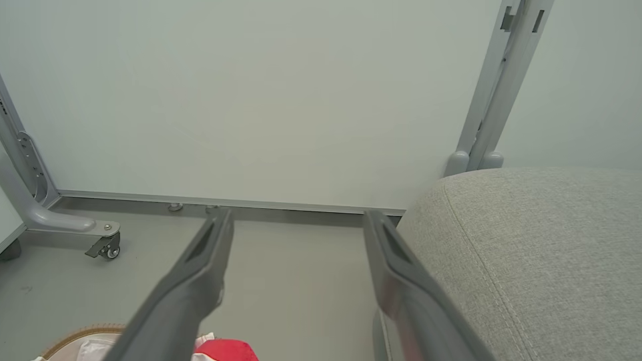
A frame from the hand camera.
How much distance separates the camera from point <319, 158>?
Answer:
~71.9 cm.
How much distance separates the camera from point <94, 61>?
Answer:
~59.8 cm.
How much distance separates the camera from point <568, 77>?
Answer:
~62.9 cm.
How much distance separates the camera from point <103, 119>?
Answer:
~66.3 cm.
